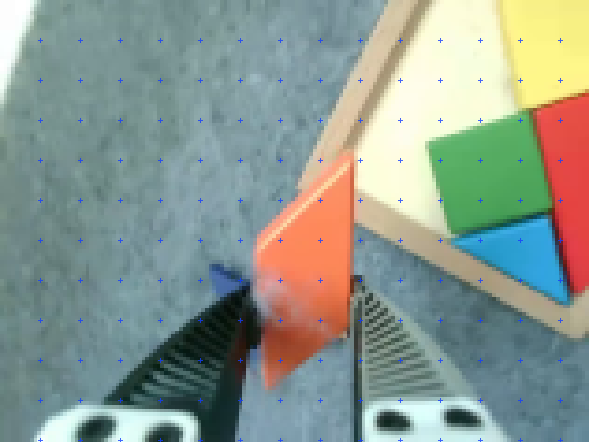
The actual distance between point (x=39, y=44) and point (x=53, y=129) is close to 3.8 centimetres.
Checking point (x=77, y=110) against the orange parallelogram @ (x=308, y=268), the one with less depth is the orange parallelogram @ (x=308, y=268).
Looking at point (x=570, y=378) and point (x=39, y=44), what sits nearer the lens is point (x=570, y=378).
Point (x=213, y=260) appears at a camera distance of 19.5 centimetres.
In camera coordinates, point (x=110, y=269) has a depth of 21.1 centimetres.
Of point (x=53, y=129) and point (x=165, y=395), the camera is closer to point (x=165, y=395).
